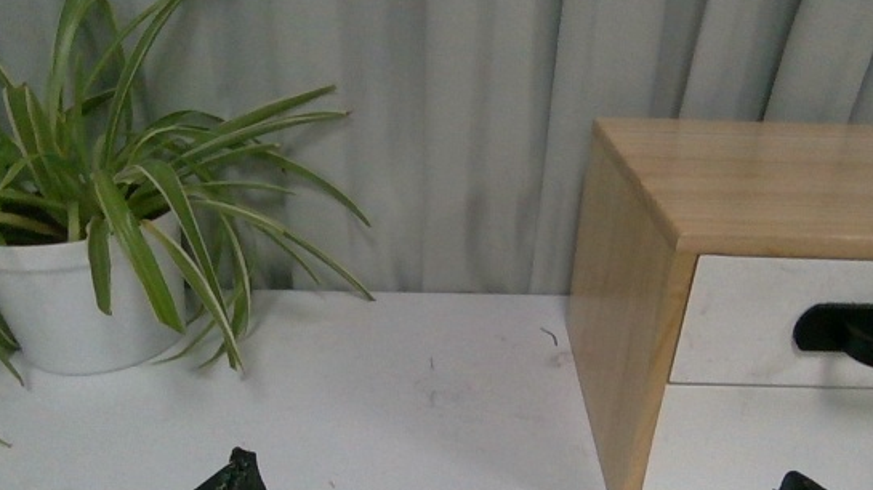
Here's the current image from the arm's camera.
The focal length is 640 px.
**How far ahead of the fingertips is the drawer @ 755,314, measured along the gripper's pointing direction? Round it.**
22 cm

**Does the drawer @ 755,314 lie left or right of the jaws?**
right

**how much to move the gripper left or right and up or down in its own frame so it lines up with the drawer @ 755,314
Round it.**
right: 15 cm, then down: 9 cm

